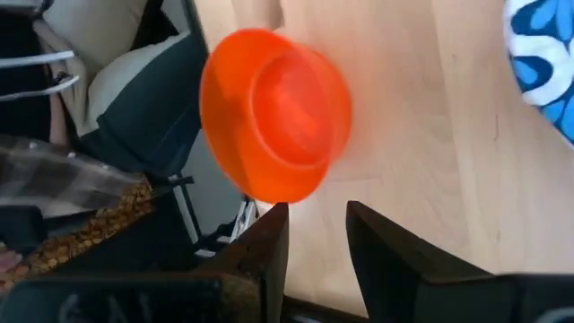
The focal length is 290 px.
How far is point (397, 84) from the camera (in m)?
0.169
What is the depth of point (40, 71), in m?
0.413
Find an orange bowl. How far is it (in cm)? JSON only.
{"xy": [273, 113], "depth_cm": 23.4}
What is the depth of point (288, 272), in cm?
29.0
